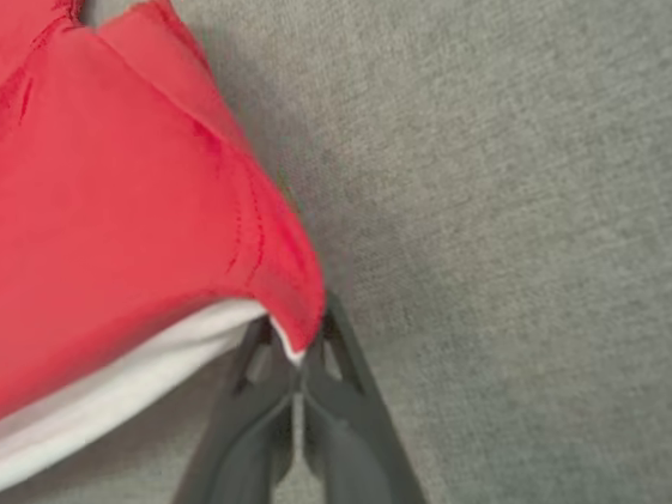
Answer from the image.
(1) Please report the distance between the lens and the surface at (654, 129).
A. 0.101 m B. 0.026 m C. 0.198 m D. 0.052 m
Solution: A
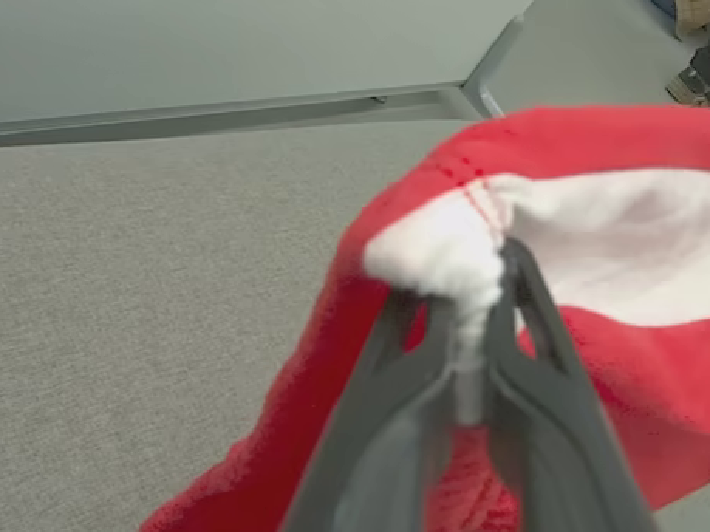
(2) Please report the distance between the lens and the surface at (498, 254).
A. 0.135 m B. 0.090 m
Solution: B
